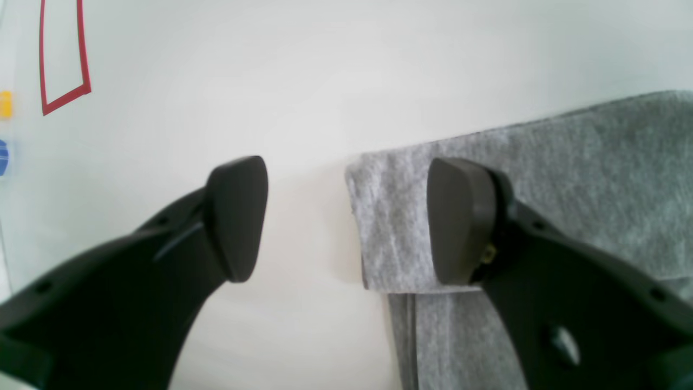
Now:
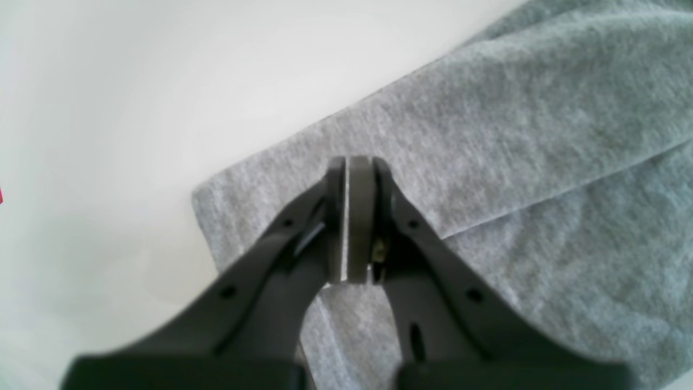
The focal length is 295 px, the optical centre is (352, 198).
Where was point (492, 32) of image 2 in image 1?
out of view
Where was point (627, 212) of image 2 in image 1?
out of view
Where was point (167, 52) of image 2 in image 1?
out of view
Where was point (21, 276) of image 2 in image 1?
[107, 170]
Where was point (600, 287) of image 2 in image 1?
out of view
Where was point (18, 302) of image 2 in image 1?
[98, 195]
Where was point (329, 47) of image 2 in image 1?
out of view
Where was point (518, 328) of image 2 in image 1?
on the gripper
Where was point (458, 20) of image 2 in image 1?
out of view
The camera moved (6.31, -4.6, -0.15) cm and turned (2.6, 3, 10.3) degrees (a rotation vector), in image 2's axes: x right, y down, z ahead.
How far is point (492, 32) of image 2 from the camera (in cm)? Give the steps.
In image 1: out of view, so can't triangulate
Depth ~ 14.6 cm
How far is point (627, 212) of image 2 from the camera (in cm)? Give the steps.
In image 1: out of view, so can't triangulate
Depth ~ 13.5 cm
